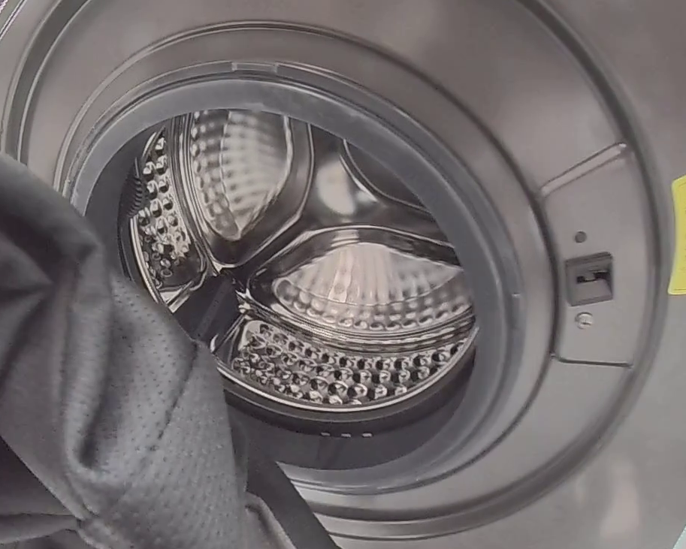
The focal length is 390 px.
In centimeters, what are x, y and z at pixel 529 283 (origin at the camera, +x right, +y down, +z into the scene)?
(8.9, 0.4, 18.6)

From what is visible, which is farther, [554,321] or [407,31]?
[554,321]

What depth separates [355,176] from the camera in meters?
0.473

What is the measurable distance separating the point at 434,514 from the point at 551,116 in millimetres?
290

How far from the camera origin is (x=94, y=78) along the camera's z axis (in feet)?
0.595

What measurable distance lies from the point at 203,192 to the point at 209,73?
419mm

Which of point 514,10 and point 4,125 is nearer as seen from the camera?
point 514,10

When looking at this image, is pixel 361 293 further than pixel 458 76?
Yes

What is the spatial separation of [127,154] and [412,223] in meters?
0.354

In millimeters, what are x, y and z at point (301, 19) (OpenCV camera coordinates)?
(-12, -110, 152)

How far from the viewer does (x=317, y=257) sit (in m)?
0.556

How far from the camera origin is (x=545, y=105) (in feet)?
0.488

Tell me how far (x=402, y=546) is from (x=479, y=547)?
2.78 inches

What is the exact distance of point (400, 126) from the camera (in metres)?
0.165

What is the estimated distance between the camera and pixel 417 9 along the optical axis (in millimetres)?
141

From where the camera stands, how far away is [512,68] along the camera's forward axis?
0.145 metres

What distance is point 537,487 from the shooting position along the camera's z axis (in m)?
0.245

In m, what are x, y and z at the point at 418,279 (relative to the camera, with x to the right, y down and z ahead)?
(0.099, 0.007, 0.530)

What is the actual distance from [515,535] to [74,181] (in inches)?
16.49

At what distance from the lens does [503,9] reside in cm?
13.2

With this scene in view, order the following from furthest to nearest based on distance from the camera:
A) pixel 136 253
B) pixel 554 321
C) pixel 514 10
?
pixel 136 253
pixel 554 321
pixel 514 10

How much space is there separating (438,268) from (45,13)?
0.483m

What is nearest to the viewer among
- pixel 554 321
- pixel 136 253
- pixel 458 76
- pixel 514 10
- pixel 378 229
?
pixel 514 10
